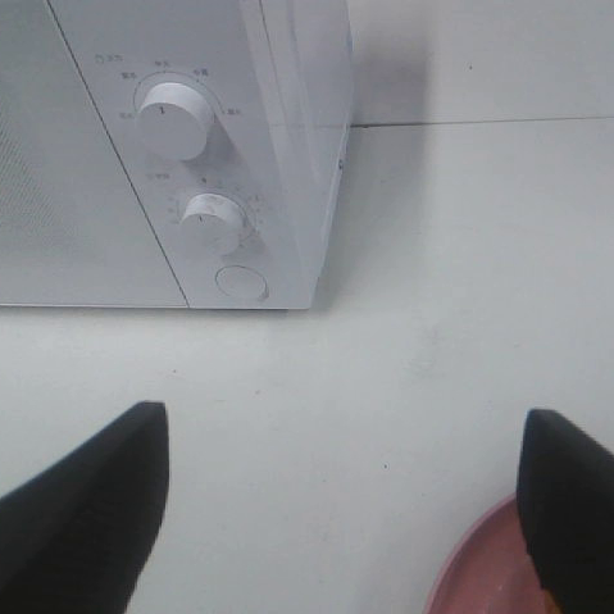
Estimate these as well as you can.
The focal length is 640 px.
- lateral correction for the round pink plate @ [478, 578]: Right
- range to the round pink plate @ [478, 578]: 33.4 cm
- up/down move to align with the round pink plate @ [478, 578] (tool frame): Down: 18.9 cm
